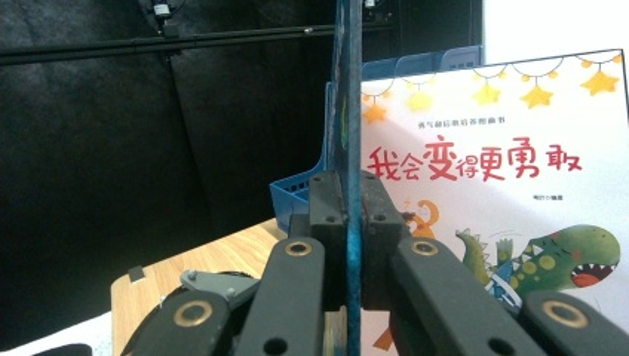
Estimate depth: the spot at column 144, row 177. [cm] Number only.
116.5

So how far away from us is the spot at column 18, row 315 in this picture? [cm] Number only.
104.7

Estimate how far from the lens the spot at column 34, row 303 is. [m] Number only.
1.060

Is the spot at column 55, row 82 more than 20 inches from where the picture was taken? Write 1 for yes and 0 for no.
1

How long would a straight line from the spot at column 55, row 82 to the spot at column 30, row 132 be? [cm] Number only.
17.0

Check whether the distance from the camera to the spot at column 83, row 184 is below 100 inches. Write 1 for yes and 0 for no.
1

